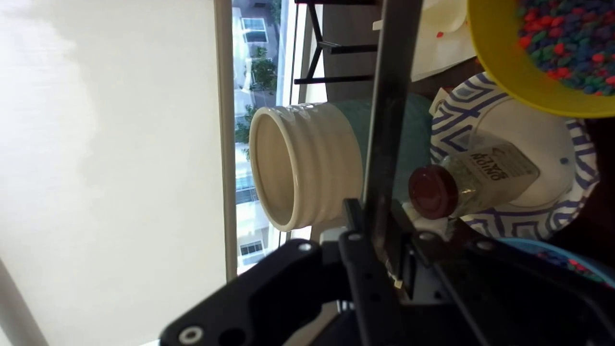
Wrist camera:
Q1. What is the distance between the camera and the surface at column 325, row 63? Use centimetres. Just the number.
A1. 59

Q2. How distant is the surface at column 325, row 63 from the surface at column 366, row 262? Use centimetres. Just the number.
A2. 53

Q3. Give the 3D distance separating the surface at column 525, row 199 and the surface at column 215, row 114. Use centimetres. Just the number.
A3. 83

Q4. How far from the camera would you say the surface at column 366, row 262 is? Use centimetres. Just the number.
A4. 10

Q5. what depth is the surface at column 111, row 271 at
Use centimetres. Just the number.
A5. 107

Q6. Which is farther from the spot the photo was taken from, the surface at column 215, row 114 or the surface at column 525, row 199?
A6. surface at column 215, row 114

